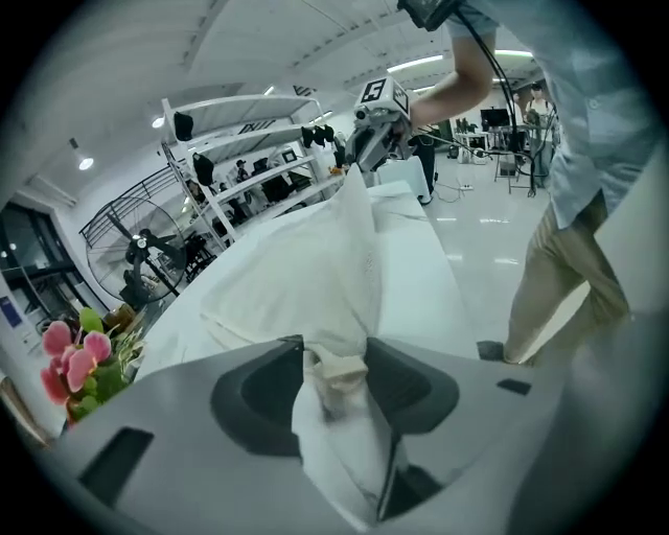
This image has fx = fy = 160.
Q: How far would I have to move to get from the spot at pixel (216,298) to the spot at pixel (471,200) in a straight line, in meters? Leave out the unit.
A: 2.615
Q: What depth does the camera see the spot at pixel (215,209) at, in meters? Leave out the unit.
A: 1.021
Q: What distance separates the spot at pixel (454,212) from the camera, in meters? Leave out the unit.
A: 1.537
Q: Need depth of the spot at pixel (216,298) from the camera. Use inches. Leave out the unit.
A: 10.7
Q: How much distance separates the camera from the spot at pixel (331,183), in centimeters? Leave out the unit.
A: 215.2
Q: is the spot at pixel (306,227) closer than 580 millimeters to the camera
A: Yep.
